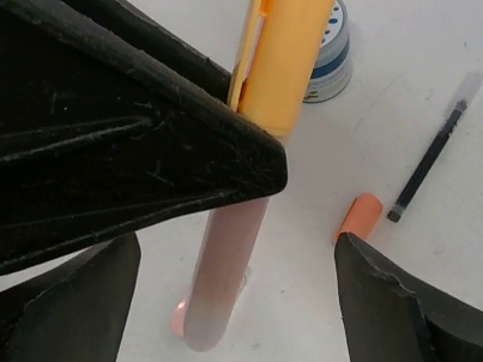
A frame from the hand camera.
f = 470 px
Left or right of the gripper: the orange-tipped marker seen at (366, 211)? Should be right.
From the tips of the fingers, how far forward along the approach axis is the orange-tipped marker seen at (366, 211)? 127 millimeters ahead.
